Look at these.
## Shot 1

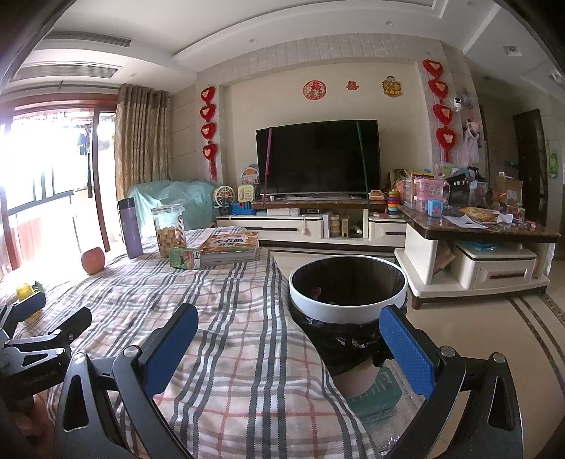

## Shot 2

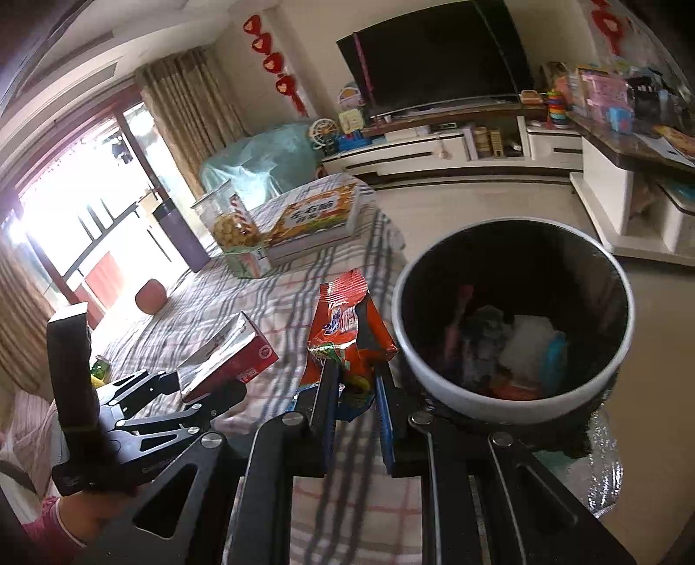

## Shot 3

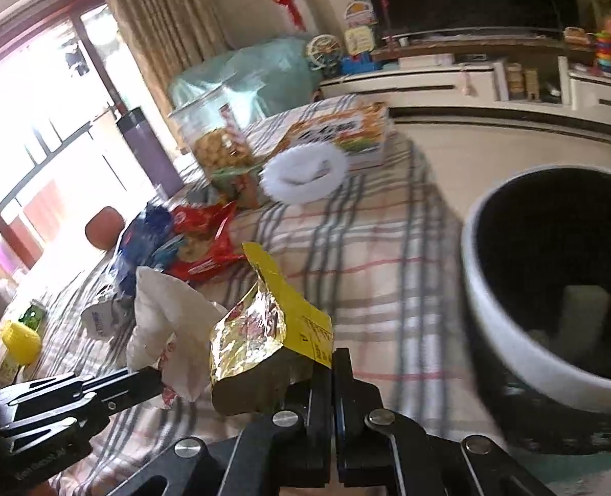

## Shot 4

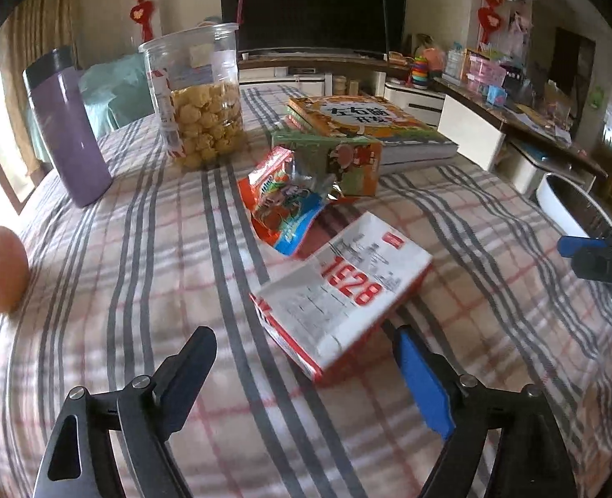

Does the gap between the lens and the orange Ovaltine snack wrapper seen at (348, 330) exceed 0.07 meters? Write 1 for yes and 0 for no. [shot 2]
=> 1
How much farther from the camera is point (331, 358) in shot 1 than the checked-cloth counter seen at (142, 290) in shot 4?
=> 0.15 meters
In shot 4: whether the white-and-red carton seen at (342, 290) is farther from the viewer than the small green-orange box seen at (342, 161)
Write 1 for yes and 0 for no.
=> 0
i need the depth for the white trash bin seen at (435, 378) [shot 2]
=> Roughly 0.15 meters
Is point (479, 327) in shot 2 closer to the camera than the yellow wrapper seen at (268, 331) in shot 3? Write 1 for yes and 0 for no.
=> 0
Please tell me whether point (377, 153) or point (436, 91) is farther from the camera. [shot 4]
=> Point (436, 91)
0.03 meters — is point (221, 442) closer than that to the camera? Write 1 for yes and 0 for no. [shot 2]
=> 0
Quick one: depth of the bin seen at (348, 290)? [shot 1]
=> Roughly 0.44 meters
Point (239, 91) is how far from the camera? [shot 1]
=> Roughly 2.11 meters
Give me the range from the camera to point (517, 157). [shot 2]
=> Roughly 1.22 meters
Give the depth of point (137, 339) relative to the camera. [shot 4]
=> Roughly 0.10 meters
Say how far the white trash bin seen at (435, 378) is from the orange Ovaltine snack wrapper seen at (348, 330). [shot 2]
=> Roughly 0.06 meters
